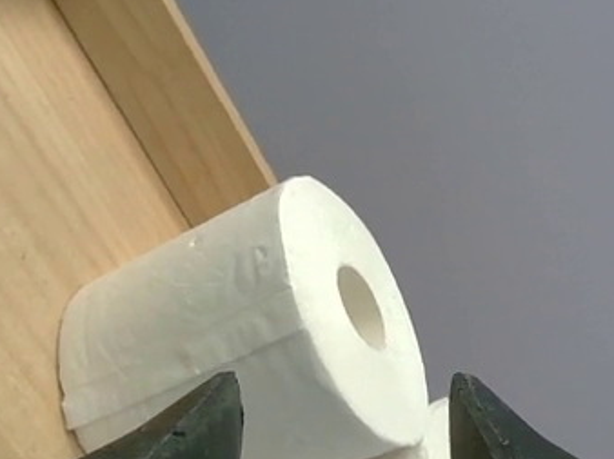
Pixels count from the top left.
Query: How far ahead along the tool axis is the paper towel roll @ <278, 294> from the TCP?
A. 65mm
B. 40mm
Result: A
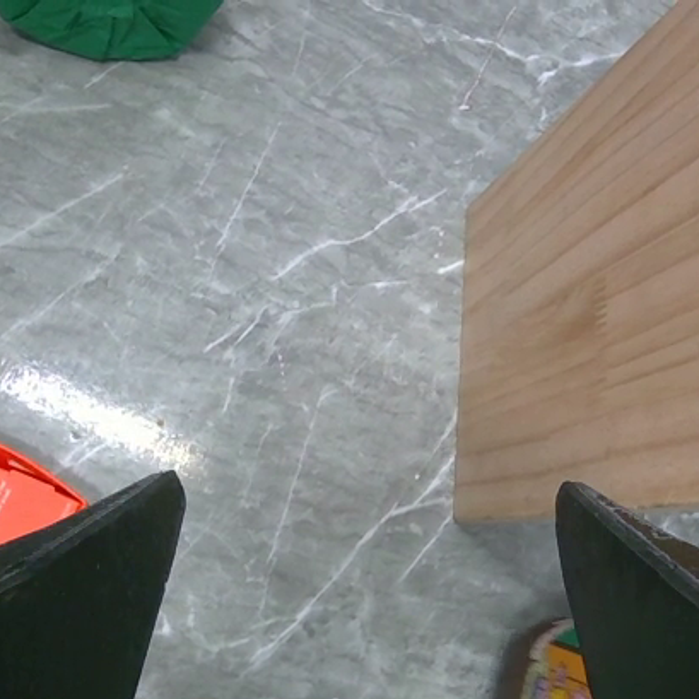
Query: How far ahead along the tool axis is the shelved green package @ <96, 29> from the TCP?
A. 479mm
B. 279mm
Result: B
